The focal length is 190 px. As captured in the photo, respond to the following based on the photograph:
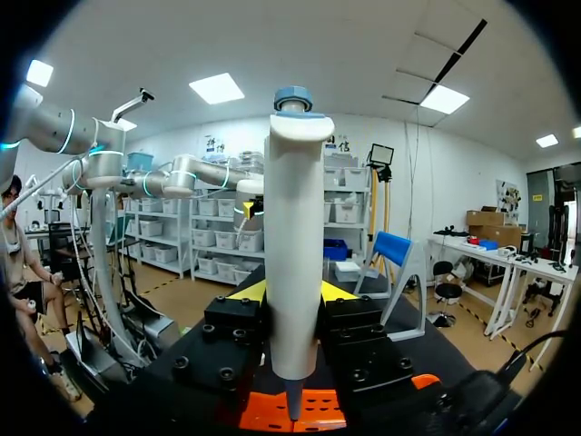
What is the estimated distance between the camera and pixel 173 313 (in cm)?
146.5

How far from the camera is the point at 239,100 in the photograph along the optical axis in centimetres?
235.3

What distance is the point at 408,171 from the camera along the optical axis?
2.54 metres

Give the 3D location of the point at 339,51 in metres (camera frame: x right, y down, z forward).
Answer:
(0.431, -1.554, 1.331)

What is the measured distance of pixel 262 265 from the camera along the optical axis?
42.51 inches

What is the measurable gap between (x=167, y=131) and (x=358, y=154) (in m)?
3.70

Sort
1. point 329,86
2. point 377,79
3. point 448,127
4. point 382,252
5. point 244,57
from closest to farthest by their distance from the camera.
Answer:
1. point 382,252
2. point 244,57
3. point 377,79
4. point 329,86
5. point 448,127

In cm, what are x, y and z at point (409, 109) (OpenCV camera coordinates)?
(170.7, -151.7, 215.8)

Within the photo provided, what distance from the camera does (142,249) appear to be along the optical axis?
2685 mm

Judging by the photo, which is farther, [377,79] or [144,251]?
[144,251]

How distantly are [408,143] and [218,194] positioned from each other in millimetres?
3137

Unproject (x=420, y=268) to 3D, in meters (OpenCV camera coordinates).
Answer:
(0.294, 0.131, 0.362)

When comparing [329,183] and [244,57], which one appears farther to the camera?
[329,183]

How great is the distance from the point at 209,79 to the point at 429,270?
13.620 ft

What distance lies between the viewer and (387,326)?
1.445 ft

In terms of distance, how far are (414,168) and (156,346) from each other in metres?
3.60

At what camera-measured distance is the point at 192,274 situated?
2.43 m

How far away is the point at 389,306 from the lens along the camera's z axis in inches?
14.50

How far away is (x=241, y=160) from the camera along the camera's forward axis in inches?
91.43

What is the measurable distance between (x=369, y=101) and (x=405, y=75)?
754 mm

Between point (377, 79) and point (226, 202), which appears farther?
point (226, 202)

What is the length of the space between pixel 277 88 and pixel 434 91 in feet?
6.67

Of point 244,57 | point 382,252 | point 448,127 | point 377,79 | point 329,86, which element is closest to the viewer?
point 382,252
